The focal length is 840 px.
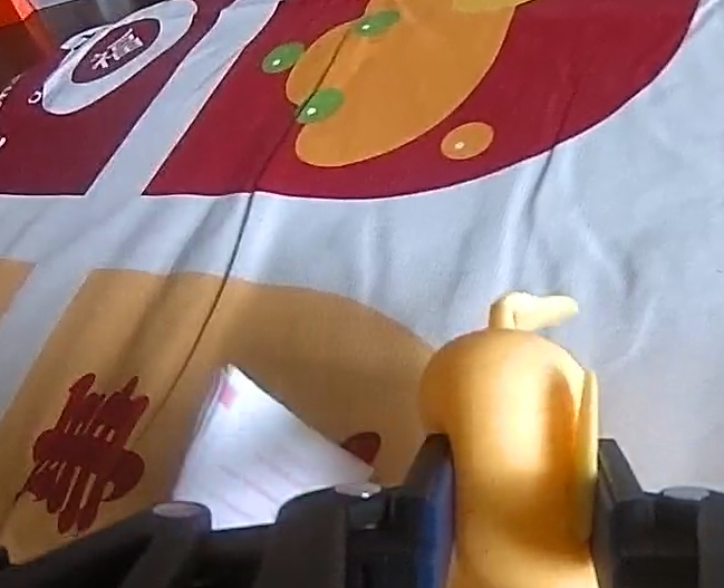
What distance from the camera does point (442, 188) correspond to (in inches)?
10.63

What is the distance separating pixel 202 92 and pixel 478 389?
0.270 meters

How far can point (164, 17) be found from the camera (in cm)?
44.9

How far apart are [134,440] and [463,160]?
141 millimetres

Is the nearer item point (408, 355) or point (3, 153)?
point (408, 355)

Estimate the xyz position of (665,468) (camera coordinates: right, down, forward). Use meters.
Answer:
(0.069, 0.041, 0.180)

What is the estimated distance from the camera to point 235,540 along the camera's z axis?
0.099 metres

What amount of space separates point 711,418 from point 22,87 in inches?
17.24

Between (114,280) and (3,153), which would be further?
(3,153)

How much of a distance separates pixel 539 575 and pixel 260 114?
0.829ft

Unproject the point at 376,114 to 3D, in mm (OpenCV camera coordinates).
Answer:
(5, -67, 310)

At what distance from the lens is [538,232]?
24.1 centimetres

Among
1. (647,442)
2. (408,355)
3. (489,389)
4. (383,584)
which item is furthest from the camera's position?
(408,355)

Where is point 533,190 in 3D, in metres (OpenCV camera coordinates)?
(0.053, -0.032, 0.253)

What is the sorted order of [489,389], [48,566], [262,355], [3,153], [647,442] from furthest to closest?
[3,153]
[262,355]
[647,442]
[489,389]
[48,566]

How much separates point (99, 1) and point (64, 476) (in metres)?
1.873

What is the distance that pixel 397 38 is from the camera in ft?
1.109

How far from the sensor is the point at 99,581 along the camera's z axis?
0.091 metres

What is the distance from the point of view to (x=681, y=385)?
0.192 m

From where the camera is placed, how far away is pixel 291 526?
0.314 ft

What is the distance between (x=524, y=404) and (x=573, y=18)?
0.695ft

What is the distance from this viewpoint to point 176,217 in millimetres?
318

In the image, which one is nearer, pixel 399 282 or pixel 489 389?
pixel 489 389
